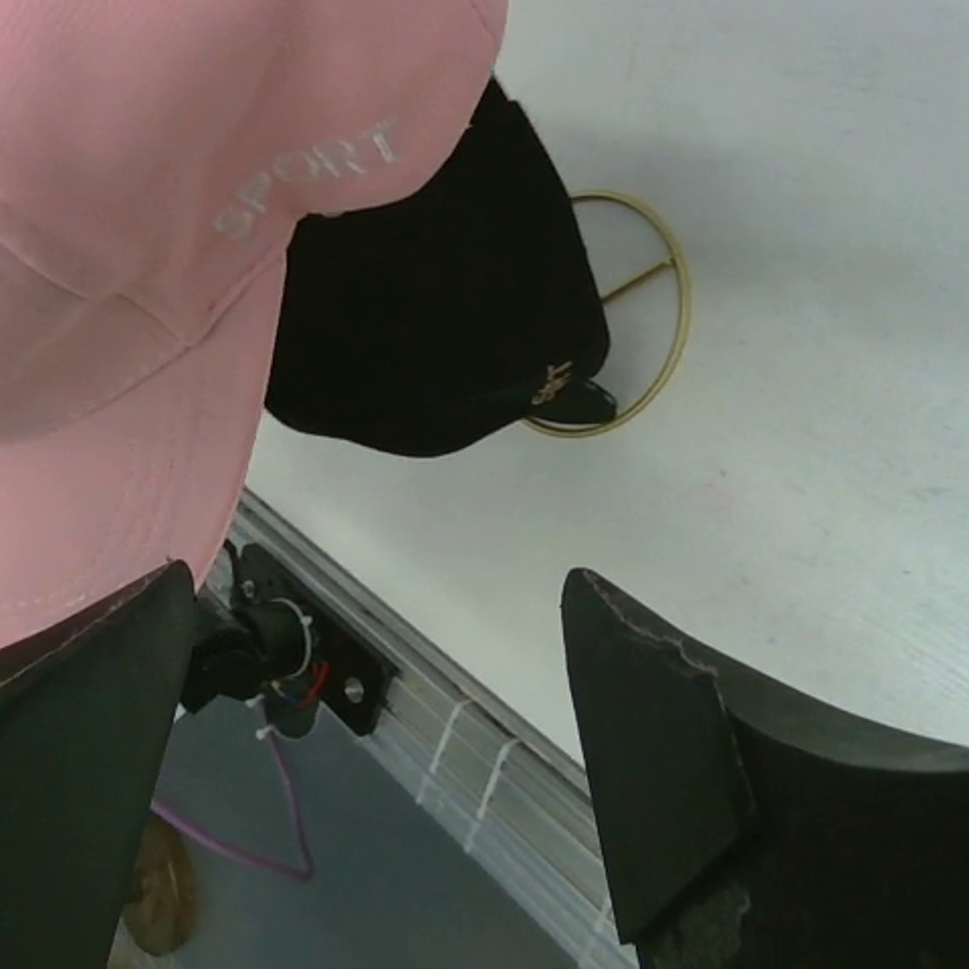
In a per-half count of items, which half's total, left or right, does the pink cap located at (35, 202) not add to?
Right.

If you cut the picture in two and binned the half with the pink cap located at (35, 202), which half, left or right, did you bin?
Left.

